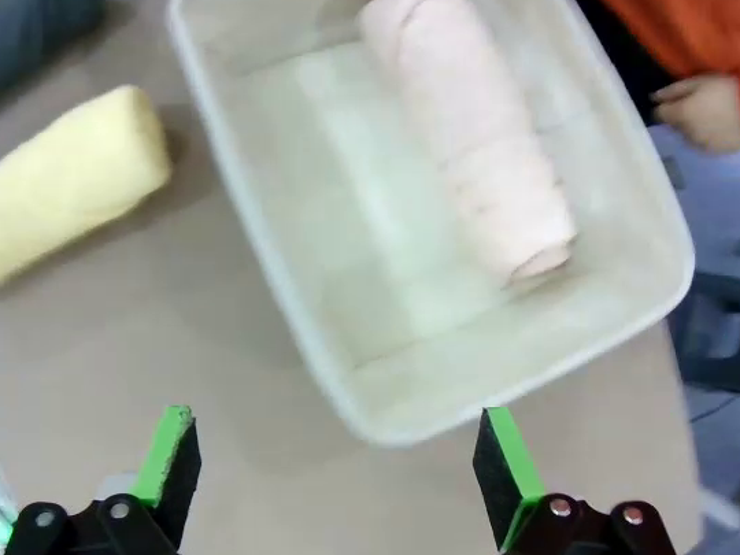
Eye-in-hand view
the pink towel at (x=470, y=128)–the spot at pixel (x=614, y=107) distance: 8.9 cm
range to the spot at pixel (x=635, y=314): 25.6 cm
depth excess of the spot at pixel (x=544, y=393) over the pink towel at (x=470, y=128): 7.6 cm
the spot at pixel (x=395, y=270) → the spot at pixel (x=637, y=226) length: 17.0 cm
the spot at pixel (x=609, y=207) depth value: 28.8 cm
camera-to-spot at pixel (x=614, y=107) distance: 25.3 cm
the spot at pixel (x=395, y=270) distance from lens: 35.6 cm
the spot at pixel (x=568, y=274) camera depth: 34.7 cm
